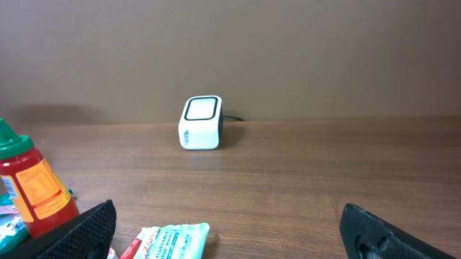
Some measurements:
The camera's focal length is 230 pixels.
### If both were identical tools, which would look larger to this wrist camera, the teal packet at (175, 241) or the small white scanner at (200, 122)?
the teal packet

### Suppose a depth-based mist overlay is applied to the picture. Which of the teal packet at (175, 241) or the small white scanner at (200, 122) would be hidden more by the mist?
the small white scanner

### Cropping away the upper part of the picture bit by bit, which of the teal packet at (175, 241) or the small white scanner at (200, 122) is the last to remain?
the teal packet

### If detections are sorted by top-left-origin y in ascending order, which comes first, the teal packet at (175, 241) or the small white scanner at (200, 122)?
the small white scanner

